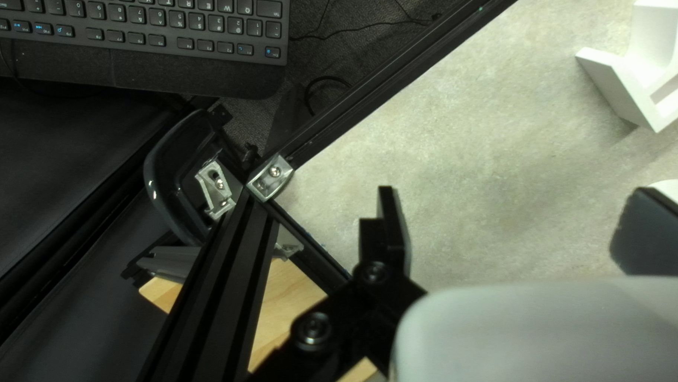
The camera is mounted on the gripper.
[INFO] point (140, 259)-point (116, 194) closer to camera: Point (140, 259).
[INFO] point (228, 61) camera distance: 0.425 metres.
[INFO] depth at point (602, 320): 0.072 metres.
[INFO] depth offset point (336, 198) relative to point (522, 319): 0.250 metres.
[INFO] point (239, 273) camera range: 0.231 metres.
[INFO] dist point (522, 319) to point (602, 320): 0.014 metres.
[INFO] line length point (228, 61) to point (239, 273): 0.275 metres.
